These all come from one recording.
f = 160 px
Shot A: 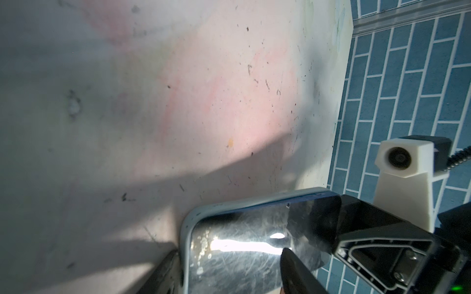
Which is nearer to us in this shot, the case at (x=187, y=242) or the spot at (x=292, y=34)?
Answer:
the case at (x=187, y=242)
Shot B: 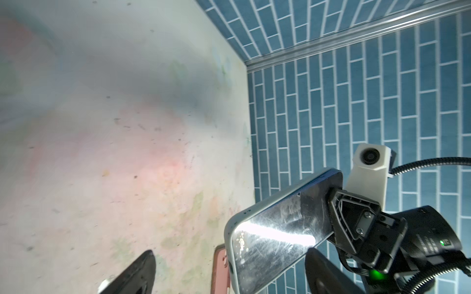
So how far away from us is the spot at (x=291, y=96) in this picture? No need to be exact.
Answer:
25 inches
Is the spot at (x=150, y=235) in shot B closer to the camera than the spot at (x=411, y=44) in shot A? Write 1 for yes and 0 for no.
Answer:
1
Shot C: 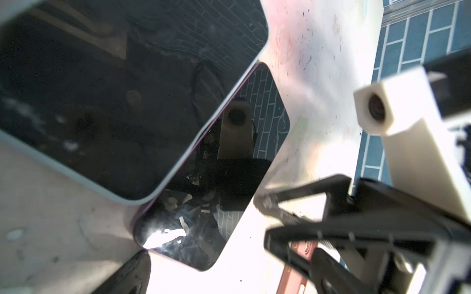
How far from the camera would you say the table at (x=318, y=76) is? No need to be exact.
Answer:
9 inches
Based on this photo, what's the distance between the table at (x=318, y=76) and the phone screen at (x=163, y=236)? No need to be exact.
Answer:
10 inches
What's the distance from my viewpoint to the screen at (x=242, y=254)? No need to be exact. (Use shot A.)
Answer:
4 inches
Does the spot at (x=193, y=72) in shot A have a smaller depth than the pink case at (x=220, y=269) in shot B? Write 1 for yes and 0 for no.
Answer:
1
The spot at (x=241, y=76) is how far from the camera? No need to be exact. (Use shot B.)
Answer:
22 inches
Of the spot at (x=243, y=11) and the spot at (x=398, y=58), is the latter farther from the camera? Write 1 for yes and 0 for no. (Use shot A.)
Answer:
1
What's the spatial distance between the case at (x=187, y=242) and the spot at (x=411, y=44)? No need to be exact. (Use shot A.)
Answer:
28 inches
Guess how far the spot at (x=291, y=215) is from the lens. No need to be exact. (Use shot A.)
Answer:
5 inches
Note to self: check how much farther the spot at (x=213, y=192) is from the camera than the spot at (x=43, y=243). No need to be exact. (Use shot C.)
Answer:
2 inches
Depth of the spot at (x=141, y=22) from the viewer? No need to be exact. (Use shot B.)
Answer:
9 inches
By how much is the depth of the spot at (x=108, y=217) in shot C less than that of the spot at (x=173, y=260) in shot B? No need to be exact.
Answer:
7 inches
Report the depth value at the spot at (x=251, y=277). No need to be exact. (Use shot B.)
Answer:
5 inches
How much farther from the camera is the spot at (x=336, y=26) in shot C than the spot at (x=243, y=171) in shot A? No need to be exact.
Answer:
4 inches
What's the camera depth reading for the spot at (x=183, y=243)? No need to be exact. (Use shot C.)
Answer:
4 inches
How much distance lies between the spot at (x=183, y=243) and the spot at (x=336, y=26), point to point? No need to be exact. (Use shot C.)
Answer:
13 inches
